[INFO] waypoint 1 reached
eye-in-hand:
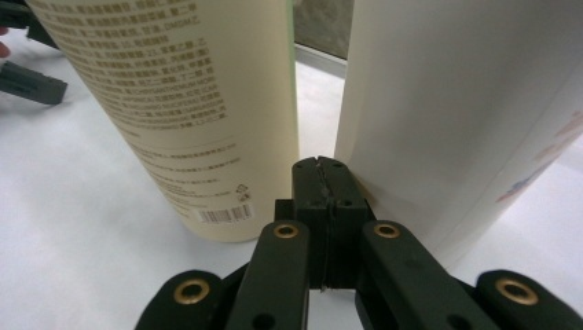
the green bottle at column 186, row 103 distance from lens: 8.9 centimetres
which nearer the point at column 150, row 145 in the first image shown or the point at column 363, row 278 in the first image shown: the point at column 363, row 278 in the first image shown
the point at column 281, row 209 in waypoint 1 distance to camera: 9.3 centimetres
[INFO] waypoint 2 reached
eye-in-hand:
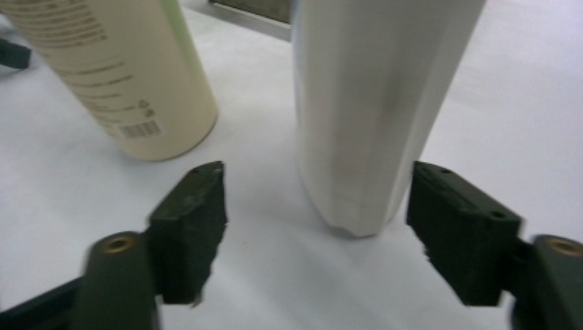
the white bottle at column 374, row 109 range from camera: 10.3 centimetres
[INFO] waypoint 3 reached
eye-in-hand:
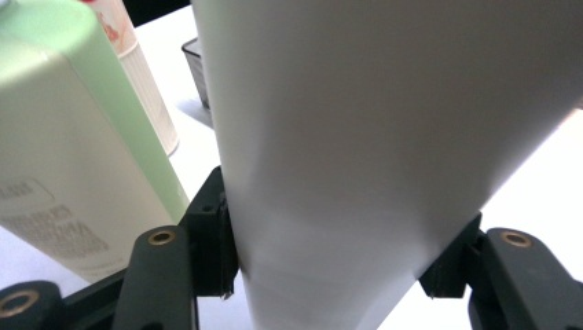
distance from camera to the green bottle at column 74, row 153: 11.0 centimetres
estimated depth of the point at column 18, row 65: 8.9 centimetres
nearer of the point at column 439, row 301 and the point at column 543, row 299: the point at column 543, row 299
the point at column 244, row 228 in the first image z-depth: 15.3 centimetres
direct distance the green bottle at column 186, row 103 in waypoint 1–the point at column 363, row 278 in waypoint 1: 7.0 centimetres
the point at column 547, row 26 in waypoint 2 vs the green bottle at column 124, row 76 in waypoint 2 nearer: the green bottle at column 124, row 76 in waypoint 2
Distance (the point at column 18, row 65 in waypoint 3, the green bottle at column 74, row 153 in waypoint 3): 3.3 centimetres
